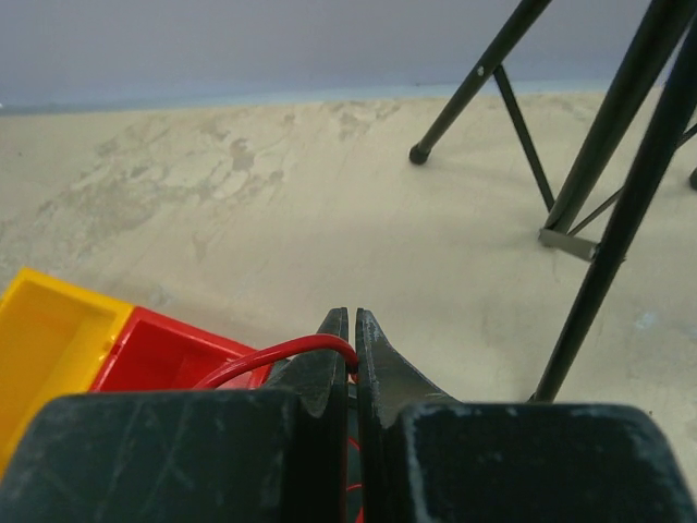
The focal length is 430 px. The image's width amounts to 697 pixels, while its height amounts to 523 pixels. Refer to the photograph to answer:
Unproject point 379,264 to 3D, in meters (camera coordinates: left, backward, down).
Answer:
(-0.020, -0.392, -0.004)

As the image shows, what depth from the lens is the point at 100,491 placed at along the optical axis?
0.029 metres

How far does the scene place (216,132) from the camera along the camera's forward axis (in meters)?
0.494

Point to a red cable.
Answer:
(272, 352)

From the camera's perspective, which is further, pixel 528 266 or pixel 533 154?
pixel 528 266

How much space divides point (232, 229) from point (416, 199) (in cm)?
18.6

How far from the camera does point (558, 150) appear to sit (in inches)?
16.33

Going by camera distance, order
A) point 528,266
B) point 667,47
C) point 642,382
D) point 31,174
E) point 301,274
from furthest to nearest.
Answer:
1. point 31,174
2. point 301,274
3. point 528,266
4. point 642,382
5. point 667,47

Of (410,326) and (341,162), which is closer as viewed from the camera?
(410,326)

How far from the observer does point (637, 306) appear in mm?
341

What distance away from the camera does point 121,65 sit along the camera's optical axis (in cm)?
51.8

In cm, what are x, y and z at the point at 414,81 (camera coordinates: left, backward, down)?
(-6.5, -48.6, -21.3)

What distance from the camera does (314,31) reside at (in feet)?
1.481

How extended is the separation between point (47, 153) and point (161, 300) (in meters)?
0.285

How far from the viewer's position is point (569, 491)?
2.9cm

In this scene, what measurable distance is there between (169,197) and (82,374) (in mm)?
195

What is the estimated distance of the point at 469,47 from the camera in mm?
450

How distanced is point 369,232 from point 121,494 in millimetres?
382
